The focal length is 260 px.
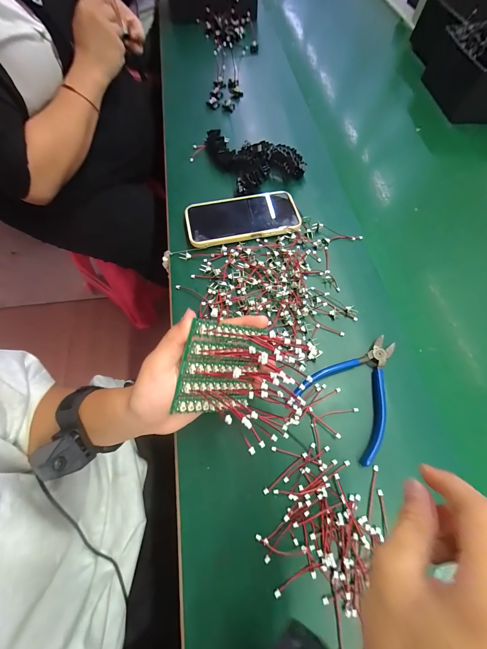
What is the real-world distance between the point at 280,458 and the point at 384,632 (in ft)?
0.515

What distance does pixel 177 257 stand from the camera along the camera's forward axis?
15.08 inches

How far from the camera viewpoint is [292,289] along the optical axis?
353 mm

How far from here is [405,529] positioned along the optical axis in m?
0.150

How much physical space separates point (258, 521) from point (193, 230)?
37.2cm

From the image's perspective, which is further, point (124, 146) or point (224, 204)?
point (124, 146)

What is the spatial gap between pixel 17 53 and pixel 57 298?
0.939 metres

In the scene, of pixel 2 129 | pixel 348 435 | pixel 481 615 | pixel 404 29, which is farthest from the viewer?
pixel 404 29

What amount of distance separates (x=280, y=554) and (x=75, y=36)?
2.635 feet

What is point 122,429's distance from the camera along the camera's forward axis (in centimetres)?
25.2

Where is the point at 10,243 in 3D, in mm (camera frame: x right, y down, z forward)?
(-1179, -411, 1321)

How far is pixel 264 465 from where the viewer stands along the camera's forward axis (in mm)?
274

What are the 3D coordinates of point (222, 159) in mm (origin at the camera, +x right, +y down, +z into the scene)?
(-37, -289, 456)

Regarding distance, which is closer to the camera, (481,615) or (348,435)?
(481,615)

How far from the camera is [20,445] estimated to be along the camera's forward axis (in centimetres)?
28.3

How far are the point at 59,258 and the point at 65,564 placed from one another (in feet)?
4.517

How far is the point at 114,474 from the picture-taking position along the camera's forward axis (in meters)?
0.371

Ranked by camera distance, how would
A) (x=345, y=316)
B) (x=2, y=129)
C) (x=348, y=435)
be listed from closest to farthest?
(x=348, y=435), (x=345, y=316), (x=2, y=129)

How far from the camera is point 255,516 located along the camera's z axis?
0.838 feet

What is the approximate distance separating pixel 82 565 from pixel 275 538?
0.742 feet

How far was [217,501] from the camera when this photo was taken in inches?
10.32

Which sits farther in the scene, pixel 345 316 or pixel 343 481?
pixel 345 316

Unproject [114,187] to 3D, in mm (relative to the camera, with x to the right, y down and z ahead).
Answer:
(-301, -322, 611)
